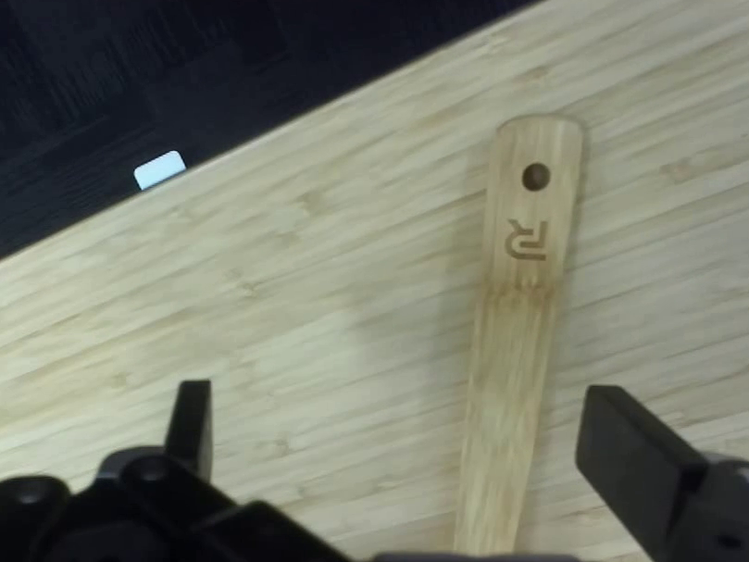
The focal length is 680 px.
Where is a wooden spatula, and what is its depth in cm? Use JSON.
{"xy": [535, 159], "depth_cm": 19.7}
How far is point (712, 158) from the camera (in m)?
0.200
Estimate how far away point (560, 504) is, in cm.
25.6
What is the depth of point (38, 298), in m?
0.251
